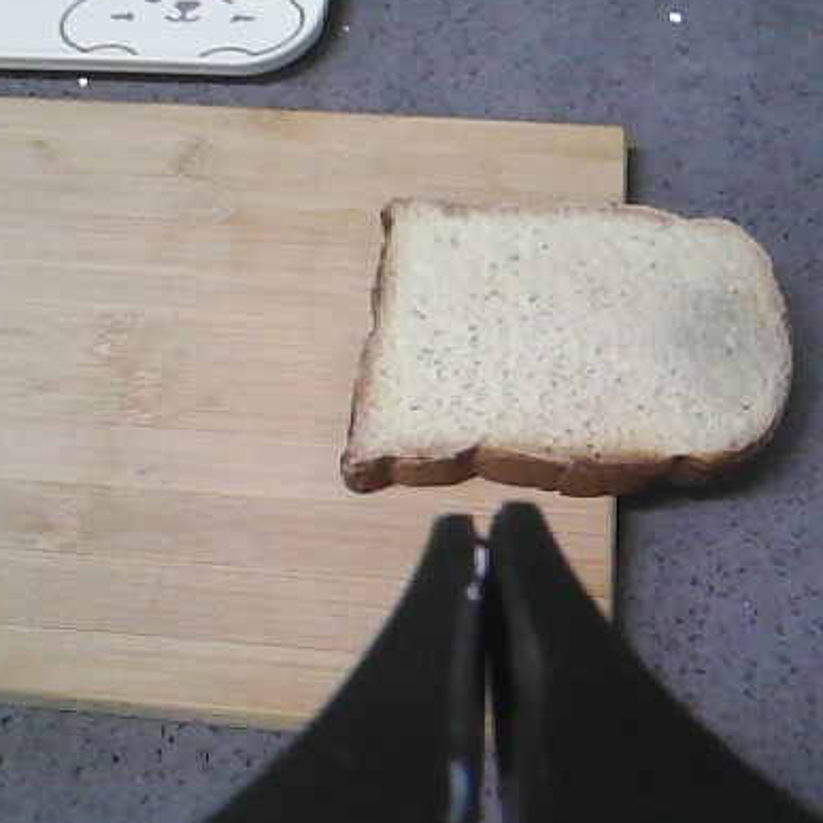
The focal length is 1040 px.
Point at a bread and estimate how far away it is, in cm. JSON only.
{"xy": [570, 337], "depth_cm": 34.3}
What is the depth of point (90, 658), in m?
0.302
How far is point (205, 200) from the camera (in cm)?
40.7
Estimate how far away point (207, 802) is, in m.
0.293
